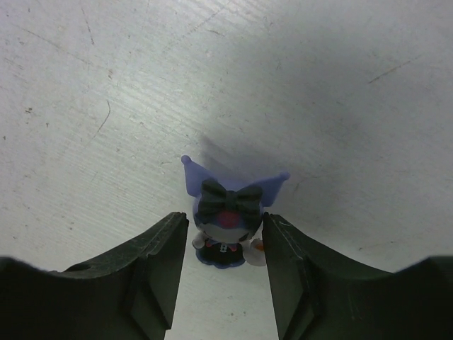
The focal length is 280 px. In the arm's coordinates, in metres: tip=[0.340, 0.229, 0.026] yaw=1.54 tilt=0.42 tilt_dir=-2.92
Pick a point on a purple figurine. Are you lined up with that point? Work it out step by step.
Purple figurine: at (228, 205)
Where the gripper would land: (219, 204)
Offset right in the image ≈ 0.006 m
Offset up in the image ≈ 0.008 m
Image right, in the arm's axes = (cos(yaw), sin(yaw)) = (cos(1.54), sin(1.54)) = (0.031, 1.000)
Image up, in the arm's axes = (-sin(yaw), cos(yaw)) = (-1.000, 0.031)
Move = offset right × image right + offset up × image up = 0.006 × (0.031, 1.000) + 0.008 × (-1.000, 0.031) = (-0.008, 0.006) m
Target = tip + move = (0.340, 0.229) + (-0.008, 0.006) = (0.332, 0.235) m
Length of the move = √((-0.008)² + 0.006²) = 0.010 m
Lined up (within 0.02 m)? 0.010 < 0.02, so yes
